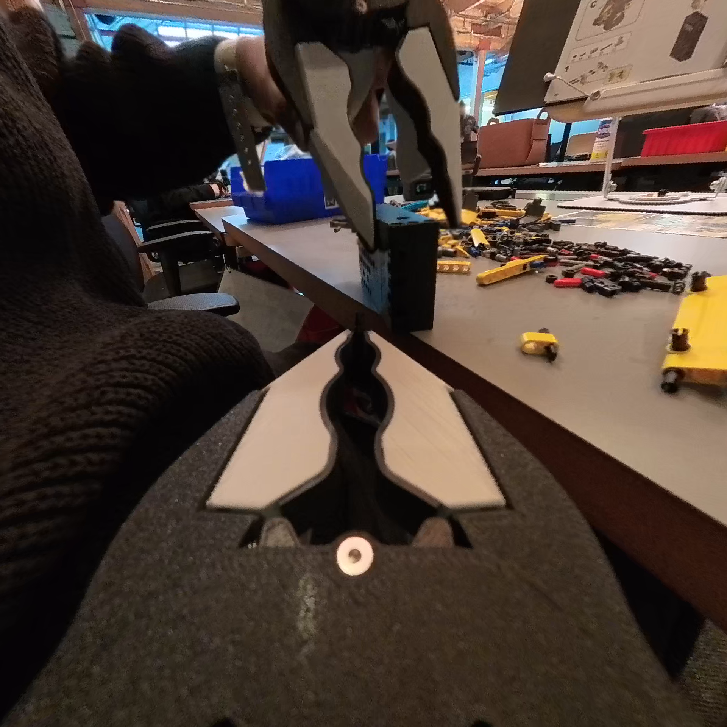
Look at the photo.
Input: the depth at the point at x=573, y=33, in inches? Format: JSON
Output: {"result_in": 17.0}
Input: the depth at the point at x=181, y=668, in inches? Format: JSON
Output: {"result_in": 1.6}
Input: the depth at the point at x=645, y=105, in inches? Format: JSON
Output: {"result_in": 15.2}
